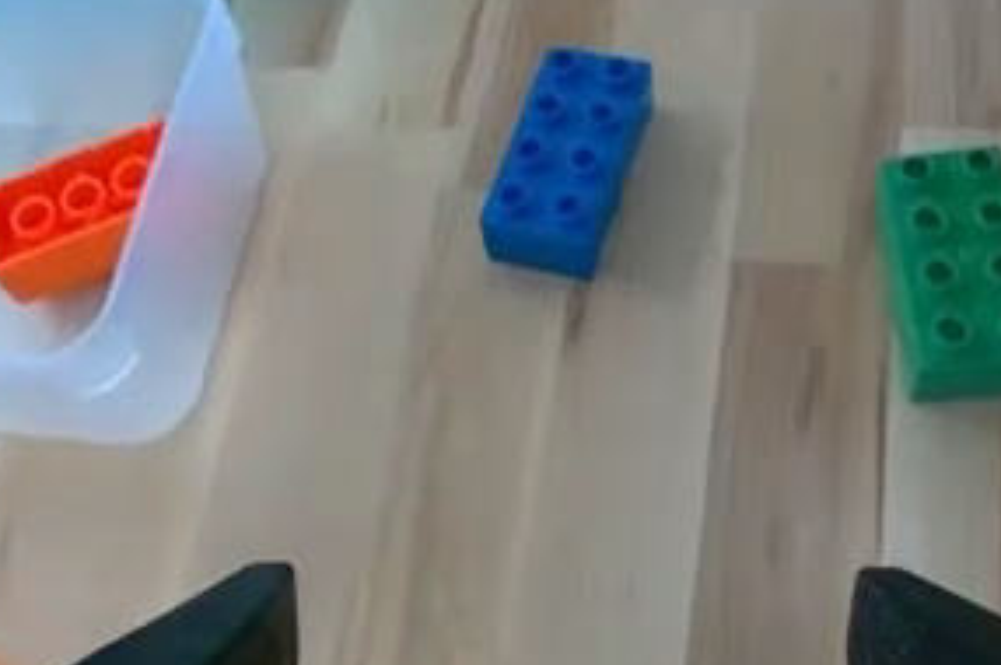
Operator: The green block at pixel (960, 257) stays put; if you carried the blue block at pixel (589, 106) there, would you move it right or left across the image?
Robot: Right.
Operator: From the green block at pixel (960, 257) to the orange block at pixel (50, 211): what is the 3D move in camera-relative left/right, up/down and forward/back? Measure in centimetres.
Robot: 25 centimeters to the left, then 2 centimeters up, then 5 centimeters forward.
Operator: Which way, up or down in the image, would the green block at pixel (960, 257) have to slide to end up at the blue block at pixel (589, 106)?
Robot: Up.
